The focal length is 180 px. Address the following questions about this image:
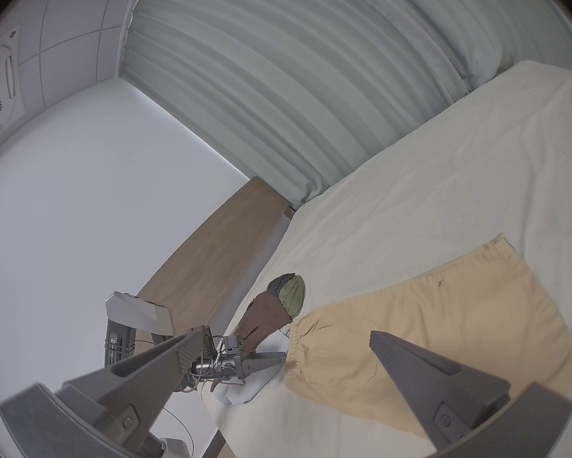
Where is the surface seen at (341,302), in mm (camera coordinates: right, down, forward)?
(116, 150, 343)

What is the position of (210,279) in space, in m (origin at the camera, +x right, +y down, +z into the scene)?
(-0.439, 0.289, 0.971)

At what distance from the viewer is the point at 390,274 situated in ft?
1.172

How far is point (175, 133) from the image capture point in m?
1.332

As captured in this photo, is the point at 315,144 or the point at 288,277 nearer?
the point at 288,277

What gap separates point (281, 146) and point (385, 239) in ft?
3.586

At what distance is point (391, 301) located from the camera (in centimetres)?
27.3

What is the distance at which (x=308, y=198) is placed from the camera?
145.5 cm

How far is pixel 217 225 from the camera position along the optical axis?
115.2 cm

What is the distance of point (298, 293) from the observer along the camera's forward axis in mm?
581

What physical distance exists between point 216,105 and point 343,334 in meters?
1.596

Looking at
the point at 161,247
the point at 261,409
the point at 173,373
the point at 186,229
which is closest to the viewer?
the point at 173,373

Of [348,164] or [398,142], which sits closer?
[398,142]

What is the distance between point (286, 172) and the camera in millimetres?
1393

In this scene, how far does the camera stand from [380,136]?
961 mm

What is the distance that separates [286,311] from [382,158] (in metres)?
0.914

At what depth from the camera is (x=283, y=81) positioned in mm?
955

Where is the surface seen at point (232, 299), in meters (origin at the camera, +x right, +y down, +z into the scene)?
(-0.318, 0.407, 0.989)

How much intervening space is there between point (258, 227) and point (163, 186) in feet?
2.458

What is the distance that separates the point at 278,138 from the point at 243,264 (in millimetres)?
924

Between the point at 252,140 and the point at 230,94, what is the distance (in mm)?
388

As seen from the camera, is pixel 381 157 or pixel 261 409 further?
pixel 381 157

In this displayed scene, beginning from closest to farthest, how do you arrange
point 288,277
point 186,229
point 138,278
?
1. point 288,277
2. point 138,278
3. point 186,229
